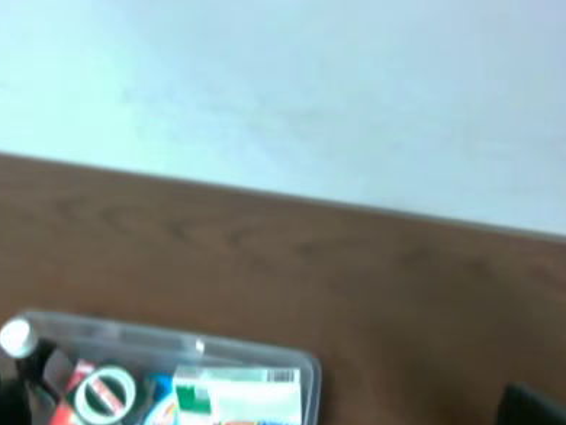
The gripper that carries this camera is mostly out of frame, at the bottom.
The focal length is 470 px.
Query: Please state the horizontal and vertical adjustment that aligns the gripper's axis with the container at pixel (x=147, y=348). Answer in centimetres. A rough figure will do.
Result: Left by 12 cm; down by 22 cm
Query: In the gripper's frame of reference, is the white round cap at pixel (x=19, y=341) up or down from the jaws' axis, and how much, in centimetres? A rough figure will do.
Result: Down by 19 cm
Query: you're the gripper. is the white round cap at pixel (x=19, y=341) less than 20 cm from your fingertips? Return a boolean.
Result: False
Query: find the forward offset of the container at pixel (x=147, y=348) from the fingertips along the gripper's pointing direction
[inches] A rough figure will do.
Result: 12 in
